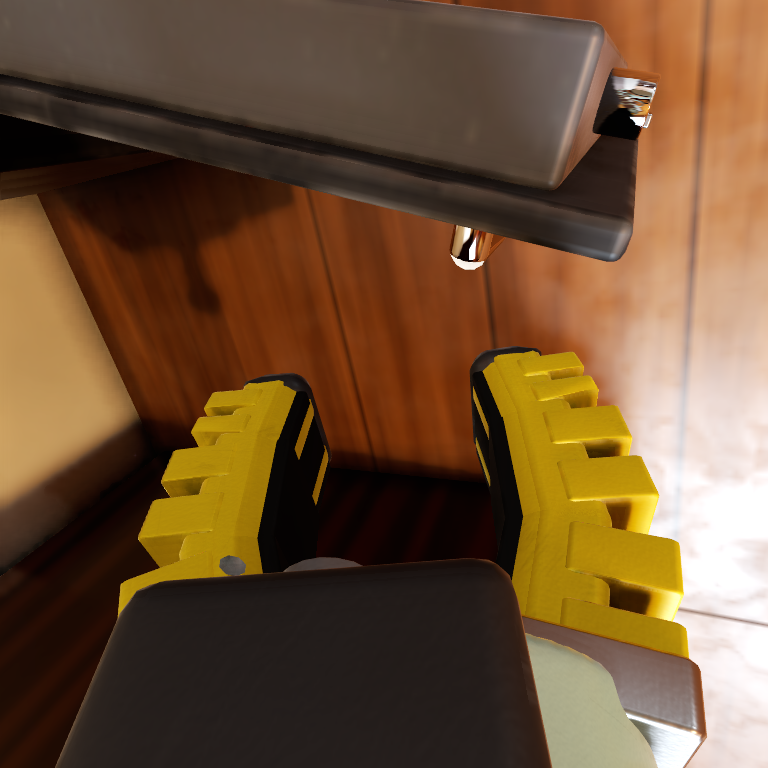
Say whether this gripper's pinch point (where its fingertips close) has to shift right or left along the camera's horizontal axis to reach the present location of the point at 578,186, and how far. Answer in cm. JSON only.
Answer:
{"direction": "right", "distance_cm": 4.7}

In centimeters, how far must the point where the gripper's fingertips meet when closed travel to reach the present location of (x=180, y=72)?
11.6

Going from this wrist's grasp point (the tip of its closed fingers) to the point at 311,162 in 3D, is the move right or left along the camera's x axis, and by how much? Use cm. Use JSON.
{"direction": "left", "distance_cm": 2.1}

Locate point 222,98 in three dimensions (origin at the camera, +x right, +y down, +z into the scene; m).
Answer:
(-0.044, -0.078, 0.140)

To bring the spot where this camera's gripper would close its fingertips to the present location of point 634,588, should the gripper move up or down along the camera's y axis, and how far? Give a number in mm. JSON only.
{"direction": "down", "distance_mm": 17}

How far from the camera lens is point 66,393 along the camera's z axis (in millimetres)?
591

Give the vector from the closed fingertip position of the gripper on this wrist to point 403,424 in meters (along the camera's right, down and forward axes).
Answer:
(0.016, 0.027, 0.372)

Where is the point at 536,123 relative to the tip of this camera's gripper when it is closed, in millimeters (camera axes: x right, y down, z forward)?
(31, -71, -17)

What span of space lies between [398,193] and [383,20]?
0.037 meters

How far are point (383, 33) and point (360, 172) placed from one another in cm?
3.0

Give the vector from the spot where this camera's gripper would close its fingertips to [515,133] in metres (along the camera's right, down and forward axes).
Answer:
(0.027, -0.070, -0.014)

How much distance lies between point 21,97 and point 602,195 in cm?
17.2

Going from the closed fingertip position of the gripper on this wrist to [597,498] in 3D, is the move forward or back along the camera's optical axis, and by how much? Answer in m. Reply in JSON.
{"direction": "back", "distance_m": 0.043}

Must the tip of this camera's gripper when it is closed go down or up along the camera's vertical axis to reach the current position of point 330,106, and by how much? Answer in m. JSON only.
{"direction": "up", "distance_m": 0.083}

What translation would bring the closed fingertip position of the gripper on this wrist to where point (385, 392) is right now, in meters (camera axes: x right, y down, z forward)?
(-0.002, -0.005, 0.363)

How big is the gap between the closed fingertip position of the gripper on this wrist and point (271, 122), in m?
0.090

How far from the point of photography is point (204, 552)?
89 mm

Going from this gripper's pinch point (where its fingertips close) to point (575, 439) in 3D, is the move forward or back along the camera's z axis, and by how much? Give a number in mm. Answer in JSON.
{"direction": "back", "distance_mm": 33}

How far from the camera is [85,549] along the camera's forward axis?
525 millimetres

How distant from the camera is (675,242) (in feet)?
1.105
